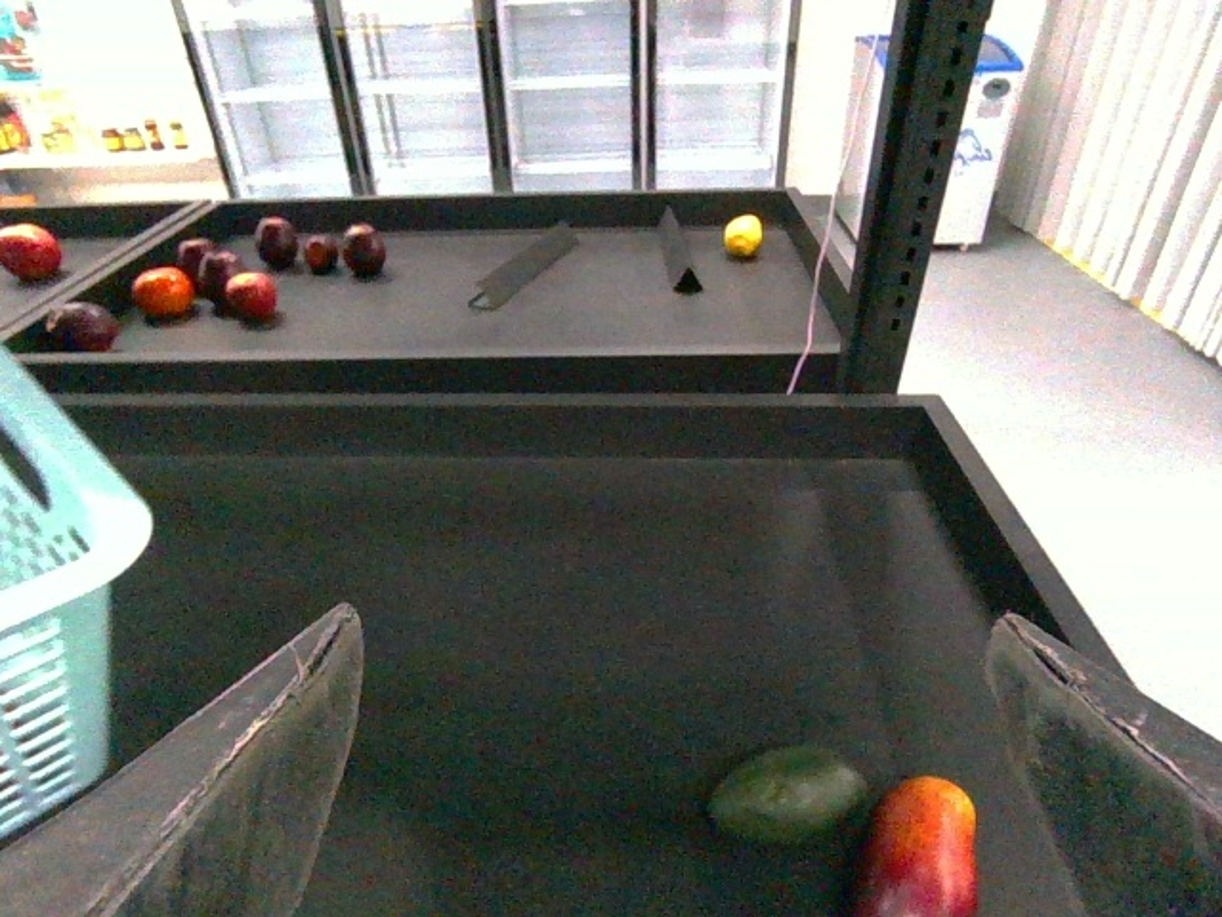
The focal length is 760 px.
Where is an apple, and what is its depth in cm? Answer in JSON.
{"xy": [31, 256], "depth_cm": 137.6}
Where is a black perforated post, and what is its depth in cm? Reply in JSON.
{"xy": [936, 33], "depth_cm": 63.0}
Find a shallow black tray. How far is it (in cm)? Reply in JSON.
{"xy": [718, 591], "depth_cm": 67.5}
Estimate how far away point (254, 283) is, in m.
1.186
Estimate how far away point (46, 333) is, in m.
1.076
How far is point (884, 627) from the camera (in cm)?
63.6
